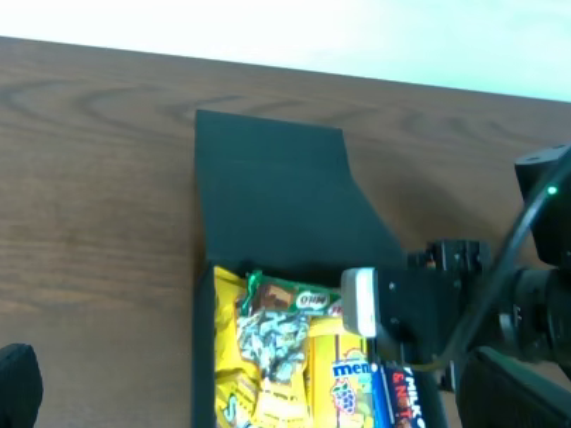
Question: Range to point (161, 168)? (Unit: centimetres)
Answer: ~51.0 cm.

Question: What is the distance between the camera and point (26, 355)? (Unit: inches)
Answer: ~3.5 in.

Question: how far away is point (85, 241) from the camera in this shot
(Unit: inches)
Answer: ~17.2 in.

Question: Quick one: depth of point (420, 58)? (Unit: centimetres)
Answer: ~71.9 cm.

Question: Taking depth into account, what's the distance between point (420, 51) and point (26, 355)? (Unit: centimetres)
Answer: ~72.5 cm.

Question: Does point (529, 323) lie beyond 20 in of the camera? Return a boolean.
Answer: False

